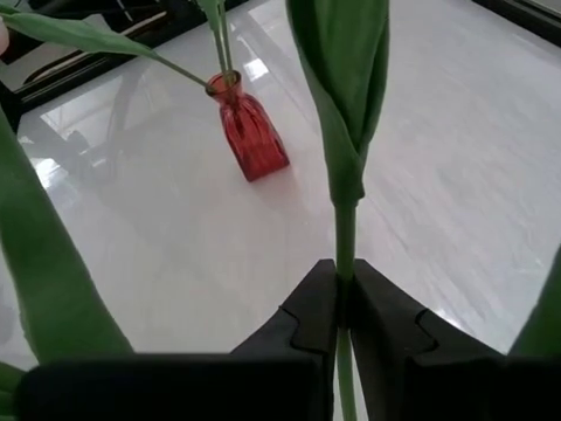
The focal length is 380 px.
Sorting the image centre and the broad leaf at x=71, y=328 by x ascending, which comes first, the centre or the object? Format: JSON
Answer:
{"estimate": "the object"}
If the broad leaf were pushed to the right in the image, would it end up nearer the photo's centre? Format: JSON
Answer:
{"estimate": "yes"}
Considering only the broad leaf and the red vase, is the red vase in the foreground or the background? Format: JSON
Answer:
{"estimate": "the background"}
